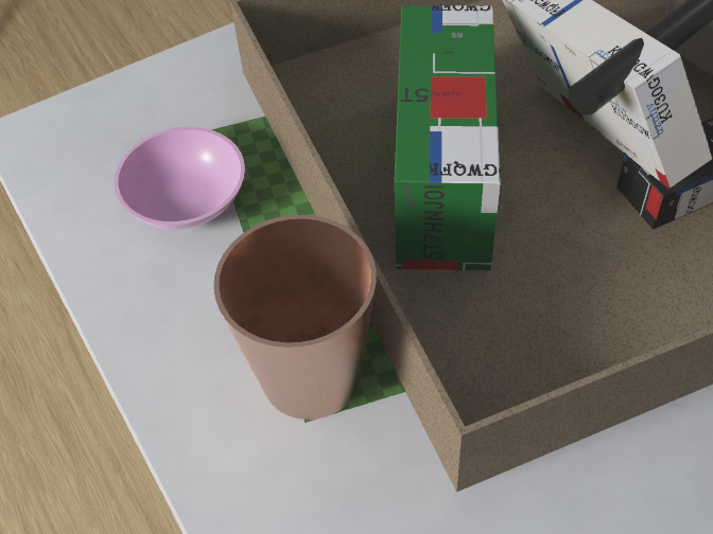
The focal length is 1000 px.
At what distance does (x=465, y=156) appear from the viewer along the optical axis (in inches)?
24.69

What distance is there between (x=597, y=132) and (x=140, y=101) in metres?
0.363

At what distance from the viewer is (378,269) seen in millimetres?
604

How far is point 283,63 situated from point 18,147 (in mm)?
220

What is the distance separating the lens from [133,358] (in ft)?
2.175

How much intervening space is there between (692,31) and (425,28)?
179 mm

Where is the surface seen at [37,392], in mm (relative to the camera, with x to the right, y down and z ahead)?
(-521, 205, 1640)

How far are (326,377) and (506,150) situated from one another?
26.7 cm

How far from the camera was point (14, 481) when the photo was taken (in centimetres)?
154.8

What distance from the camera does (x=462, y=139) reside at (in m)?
0.636

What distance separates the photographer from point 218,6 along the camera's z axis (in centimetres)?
219.6

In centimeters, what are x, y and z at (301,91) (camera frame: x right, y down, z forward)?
(-4.4, -14.1, 80.1)

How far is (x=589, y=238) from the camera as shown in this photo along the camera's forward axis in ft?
2.298

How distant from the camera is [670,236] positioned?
69.8cm

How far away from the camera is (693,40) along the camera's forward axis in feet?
2.443

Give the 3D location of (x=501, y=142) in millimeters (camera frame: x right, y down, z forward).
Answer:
(110, -95, 758)

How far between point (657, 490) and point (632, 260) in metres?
0.169
